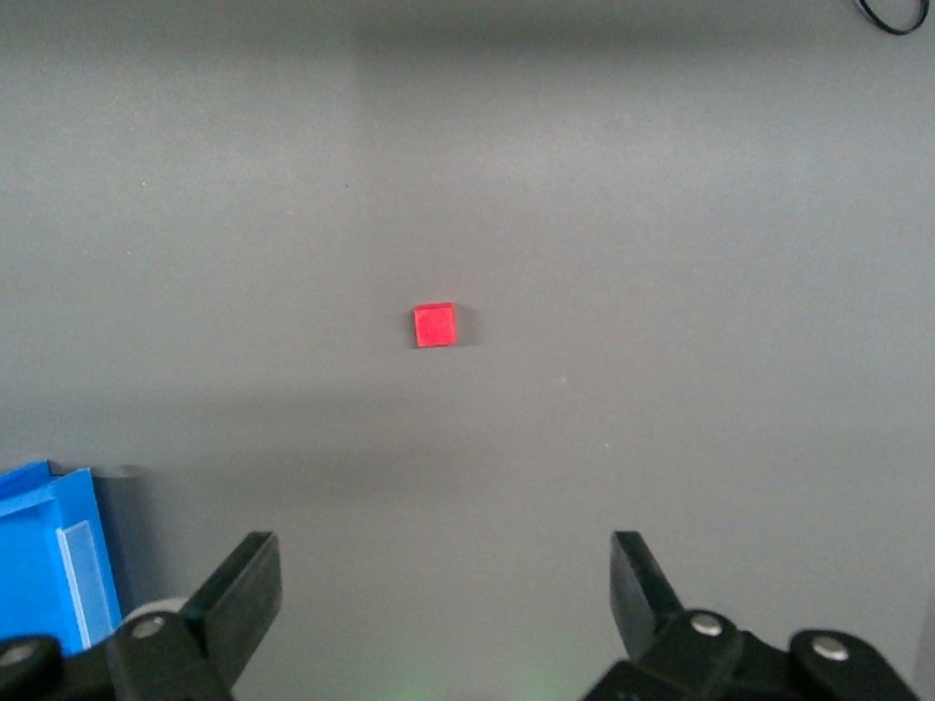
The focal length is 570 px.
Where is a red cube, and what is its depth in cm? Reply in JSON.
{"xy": [436, 329], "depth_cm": 54.5}
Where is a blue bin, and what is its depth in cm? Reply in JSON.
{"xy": [56, 577], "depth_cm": 55.0}
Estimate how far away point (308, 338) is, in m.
0.57
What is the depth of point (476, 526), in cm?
61.0
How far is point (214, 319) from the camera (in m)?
0.57
